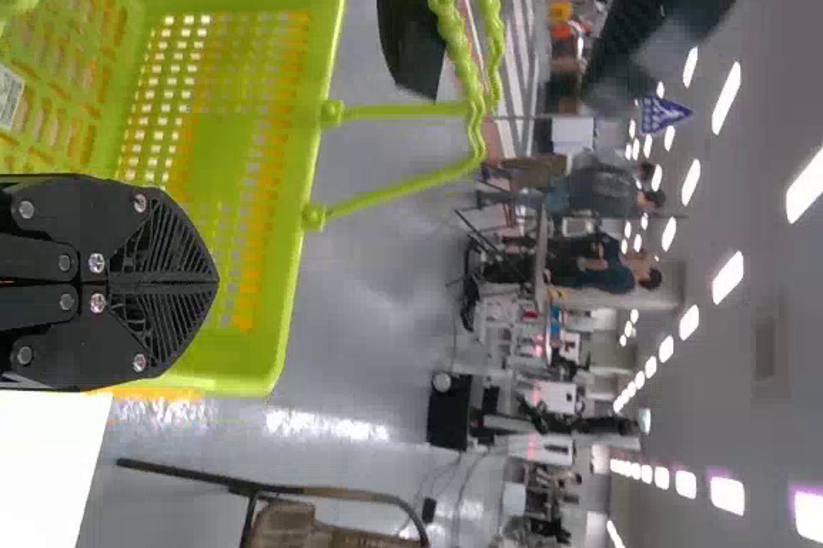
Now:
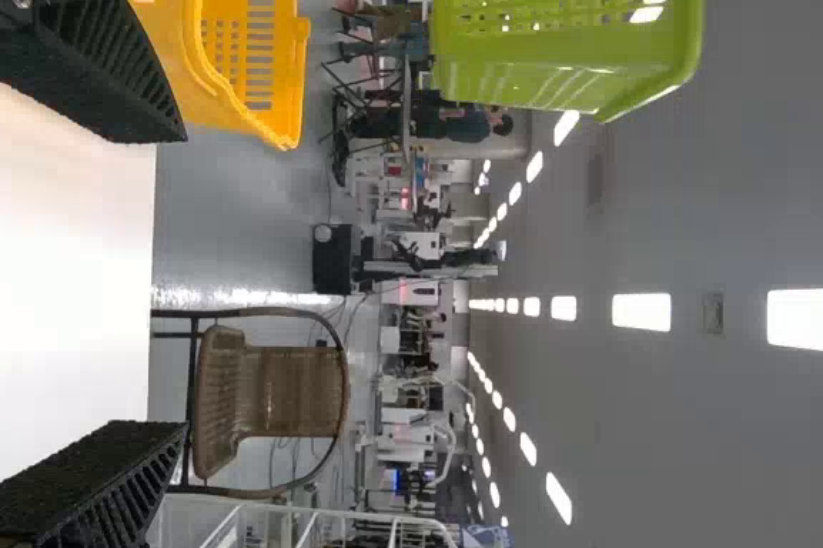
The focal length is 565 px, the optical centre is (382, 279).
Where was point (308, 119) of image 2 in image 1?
[437, 263]
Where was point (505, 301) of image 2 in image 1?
[653, 470]
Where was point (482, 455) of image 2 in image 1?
out of view
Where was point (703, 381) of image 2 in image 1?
out of view
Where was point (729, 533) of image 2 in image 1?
out of view
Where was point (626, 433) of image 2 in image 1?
out of view
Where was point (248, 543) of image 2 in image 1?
out of view
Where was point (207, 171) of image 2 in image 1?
[317, 316]
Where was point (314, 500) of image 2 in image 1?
out of view
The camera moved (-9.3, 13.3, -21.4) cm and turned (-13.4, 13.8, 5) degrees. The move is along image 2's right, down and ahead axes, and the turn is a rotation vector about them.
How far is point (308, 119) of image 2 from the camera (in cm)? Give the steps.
In image 1: (437, 263)
Lens distortion: small
Corrected for the turn = (437, 263) rotated by (13.4, -13.8, -5) degrees = (292, 127)
Disparity in x = 292 - 308 = -16 px
Pixels from centre = 292 - 382 = -90 px
Depth = (focal length · move right - pixels from centre · move ahead) / disparity = (565 · (-9.3) - (-90) · (-21.4)) / (-16) = (-5254.5 - 1926) / (-16) = -7180.5 / (-16) = 448.8 cm
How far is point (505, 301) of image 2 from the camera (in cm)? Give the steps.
In image 1: (653, 470)
Lens distortion: small
Corrected for the turn = (653, 470) rotated by (13.4, -13.8, -5) degrees = (500, 306)
Disparity in x = 500 - 505 = -5 px, too small to triangulate
Estimated depth ≈ 846.6 cm
